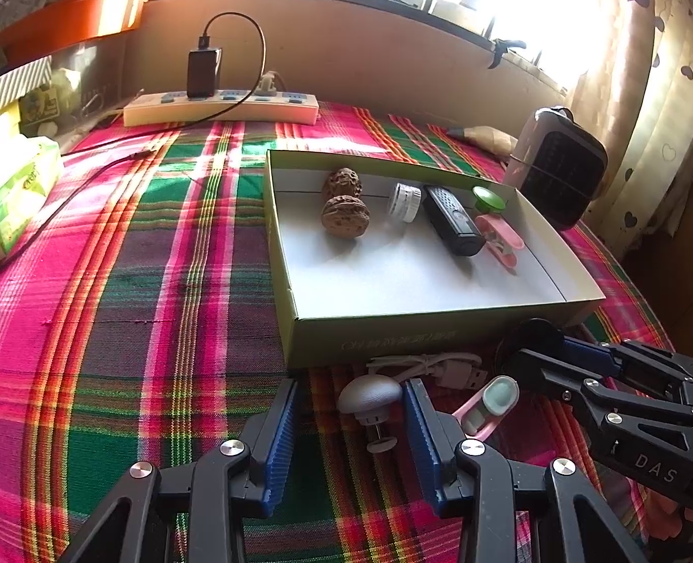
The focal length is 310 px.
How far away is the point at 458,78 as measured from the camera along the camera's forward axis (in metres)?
0.498

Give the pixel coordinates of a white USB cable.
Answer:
[432, 366]

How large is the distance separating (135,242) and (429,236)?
0.203 metres

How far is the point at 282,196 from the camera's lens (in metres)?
0.218

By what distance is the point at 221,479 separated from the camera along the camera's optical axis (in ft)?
0.198

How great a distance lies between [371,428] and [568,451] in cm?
12.5

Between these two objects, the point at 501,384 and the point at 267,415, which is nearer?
the point at 267,415

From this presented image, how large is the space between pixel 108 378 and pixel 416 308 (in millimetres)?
163

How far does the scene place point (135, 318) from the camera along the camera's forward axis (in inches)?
5.07

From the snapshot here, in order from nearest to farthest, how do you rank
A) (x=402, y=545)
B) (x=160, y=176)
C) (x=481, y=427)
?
(x=402, y=545) → (x=481, y=427) → (x=160, y=176)

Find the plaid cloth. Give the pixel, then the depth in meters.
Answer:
(145, 292), 0.140 meters

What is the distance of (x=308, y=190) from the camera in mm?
228

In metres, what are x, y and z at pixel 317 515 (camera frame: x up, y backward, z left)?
(-0.085, -0.091, 0.011)

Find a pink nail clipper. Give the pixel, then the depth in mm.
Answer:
(488, 408), 114 mm

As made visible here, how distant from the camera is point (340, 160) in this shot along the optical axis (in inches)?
8.55

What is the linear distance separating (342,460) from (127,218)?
0.199 metres

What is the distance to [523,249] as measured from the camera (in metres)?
0.260

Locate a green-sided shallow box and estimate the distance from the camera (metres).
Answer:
[400, 339], 0.131 metres

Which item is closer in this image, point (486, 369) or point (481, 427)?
point (481, 427)

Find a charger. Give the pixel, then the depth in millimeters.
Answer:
[204, 73], 293 millimeters

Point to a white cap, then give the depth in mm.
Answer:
(404,202), 215 mm

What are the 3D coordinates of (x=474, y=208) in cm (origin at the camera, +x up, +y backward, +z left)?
(7.2, -28.1, -12.3)

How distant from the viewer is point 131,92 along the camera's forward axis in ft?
1.290
